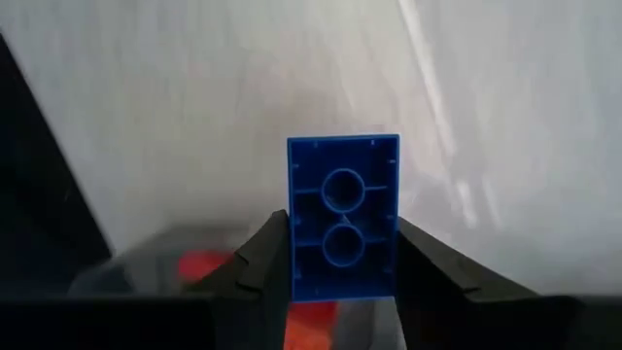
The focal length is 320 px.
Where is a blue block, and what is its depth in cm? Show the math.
Position in the image: (342, 218)
Opposite edges: (343, 136), (348, 298)
Size in pixels = √((348 − 343)² + (298 − 136)²) = 162 px
Real size ≈ 4.8 cm
Depth = focal length × real size ÷ size in pixels = 320 × 4.8 ÷ 162 = 9.5 cm
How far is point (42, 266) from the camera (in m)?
0.26
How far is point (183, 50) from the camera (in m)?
0.23
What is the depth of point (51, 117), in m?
0.24
